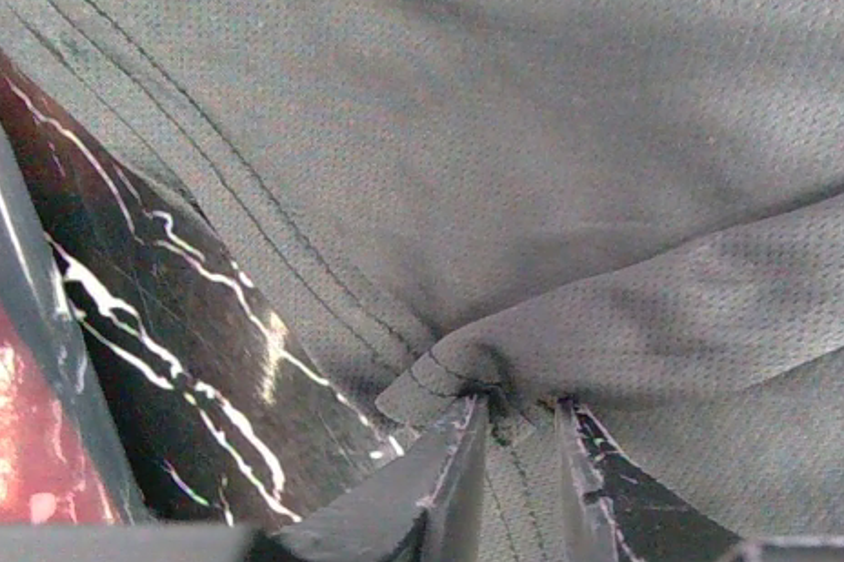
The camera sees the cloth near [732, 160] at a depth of 4.7 in.
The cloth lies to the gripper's right.
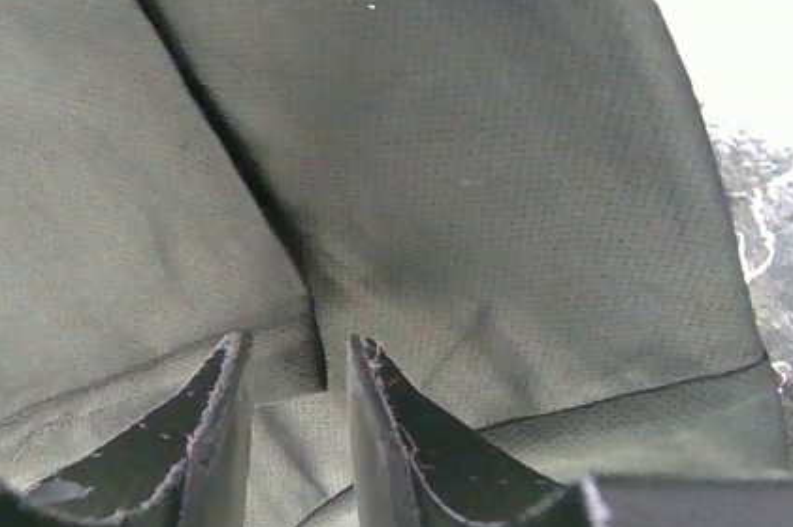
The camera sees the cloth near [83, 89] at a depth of 5.9 in.
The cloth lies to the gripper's left.
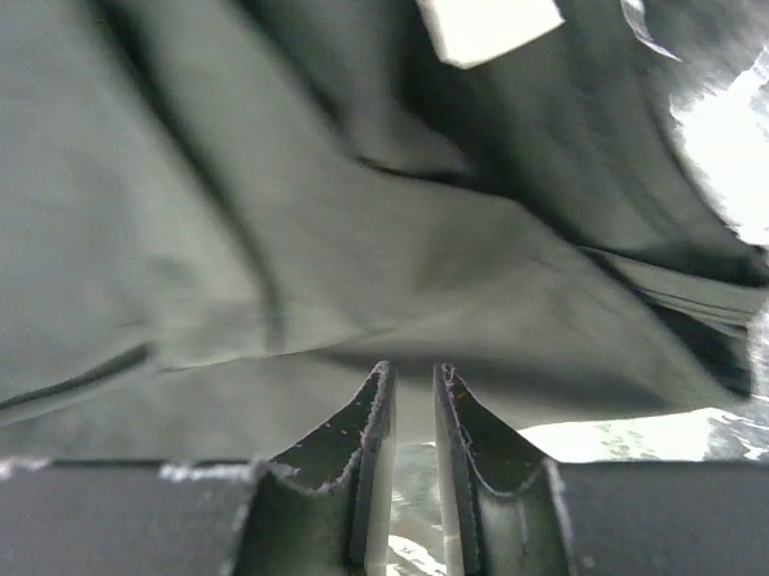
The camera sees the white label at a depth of 4.5 in.
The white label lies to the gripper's right.
